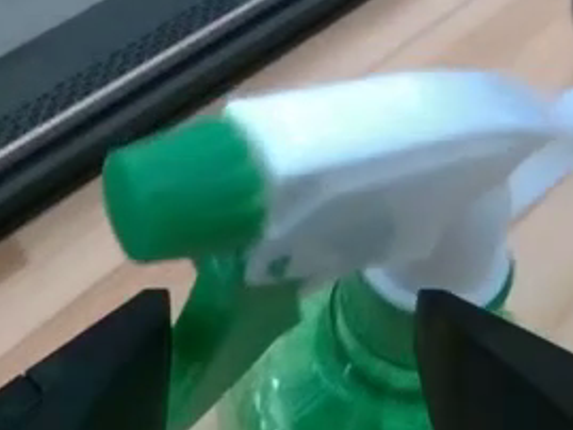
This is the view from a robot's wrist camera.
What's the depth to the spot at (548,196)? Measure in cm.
28.4 cm
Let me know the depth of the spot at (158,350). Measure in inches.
3.6 in
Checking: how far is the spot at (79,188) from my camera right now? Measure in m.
0.276 m
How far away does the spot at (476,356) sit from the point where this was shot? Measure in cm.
8.6 cm
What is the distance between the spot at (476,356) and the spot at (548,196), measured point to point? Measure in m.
0.215 m
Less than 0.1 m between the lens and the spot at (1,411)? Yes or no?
Yes
